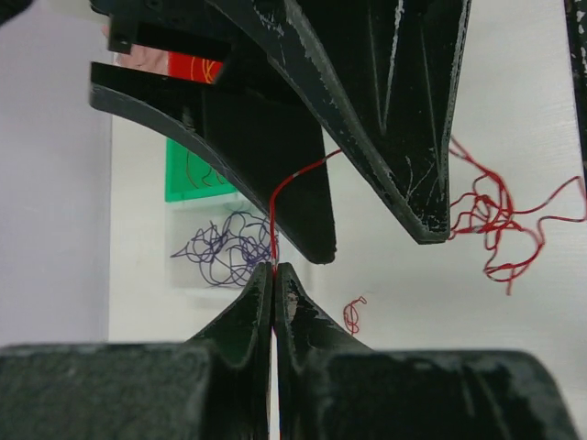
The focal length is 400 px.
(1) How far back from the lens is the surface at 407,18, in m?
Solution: Somewhere near 0.119 metres.
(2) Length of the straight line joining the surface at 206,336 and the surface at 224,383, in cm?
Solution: approx 4.4 centimetres
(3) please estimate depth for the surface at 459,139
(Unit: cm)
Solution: It's 39.6 centimetres away.
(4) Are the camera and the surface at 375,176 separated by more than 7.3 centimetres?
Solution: Yep.
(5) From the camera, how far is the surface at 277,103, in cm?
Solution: 17.5 centimetres or so.
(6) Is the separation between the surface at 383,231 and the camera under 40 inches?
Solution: Yep.
